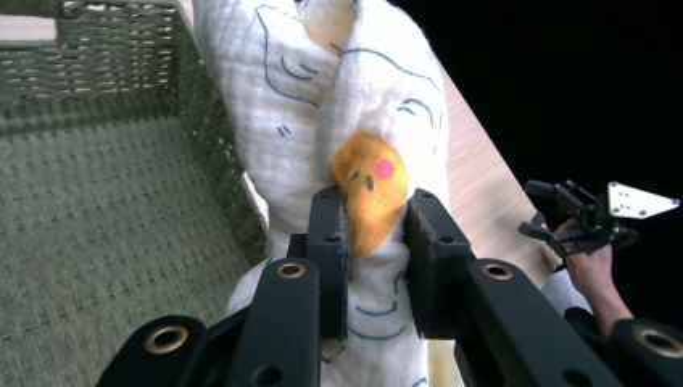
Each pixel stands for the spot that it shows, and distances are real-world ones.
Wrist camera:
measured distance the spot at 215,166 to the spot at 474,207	42.6 cm
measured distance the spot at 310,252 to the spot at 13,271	30.4 cm
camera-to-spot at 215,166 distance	34.0 cm
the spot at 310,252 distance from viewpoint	7.6 cm
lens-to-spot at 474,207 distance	58.5 cm
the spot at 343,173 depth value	9.9 cm
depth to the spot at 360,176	9.5 cm
